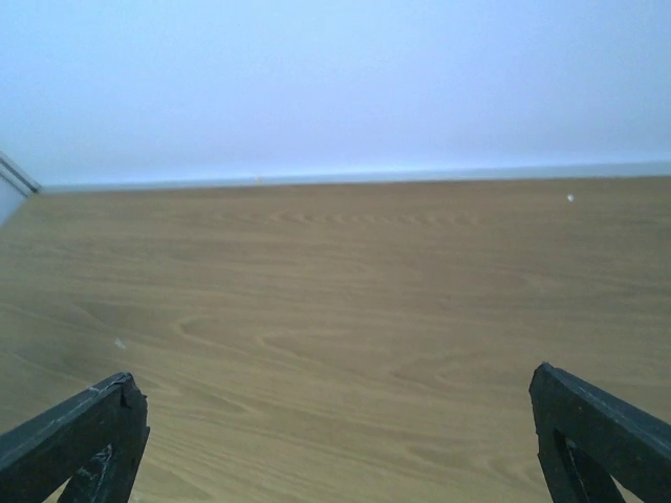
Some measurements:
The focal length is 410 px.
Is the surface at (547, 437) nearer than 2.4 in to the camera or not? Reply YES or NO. NO.
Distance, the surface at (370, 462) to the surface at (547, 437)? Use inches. 10.0
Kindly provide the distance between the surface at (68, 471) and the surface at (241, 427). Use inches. 12.4
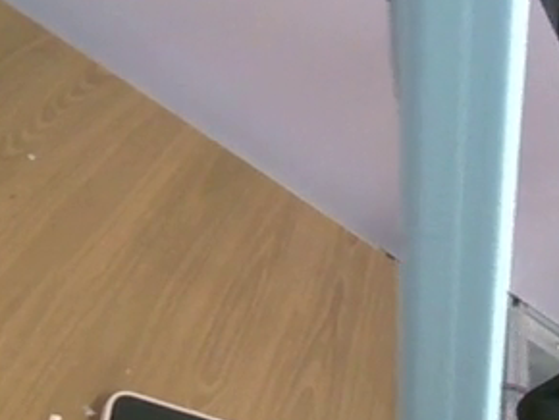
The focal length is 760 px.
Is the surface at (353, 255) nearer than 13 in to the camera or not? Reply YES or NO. NO.
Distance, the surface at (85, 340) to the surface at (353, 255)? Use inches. 11.8
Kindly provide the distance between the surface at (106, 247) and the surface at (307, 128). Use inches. 10.8
